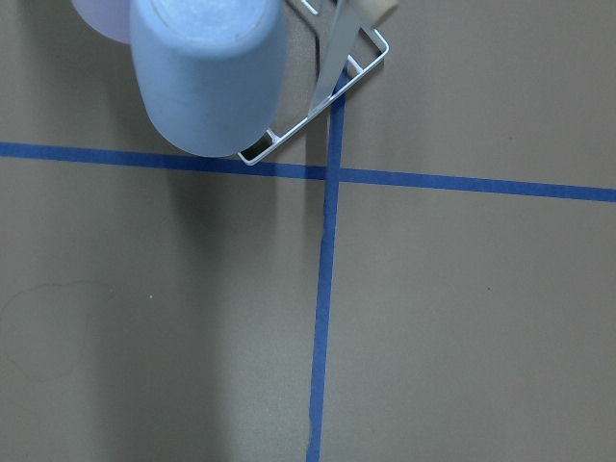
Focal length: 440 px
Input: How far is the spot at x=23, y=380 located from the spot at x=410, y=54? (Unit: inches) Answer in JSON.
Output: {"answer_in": 14}
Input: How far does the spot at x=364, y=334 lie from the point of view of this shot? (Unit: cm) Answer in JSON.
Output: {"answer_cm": 33}
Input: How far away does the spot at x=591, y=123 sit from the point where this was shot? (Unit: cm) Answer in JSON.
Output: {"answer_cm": 34}
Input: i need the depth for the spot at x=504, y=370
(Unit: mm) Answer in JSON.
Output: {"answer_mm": 342}
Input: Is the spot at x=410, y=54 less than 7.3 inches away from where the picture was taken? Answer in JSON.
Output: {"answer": false}
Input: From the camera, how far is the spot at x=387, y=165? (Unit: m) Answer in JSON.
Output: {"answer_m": 0.33}
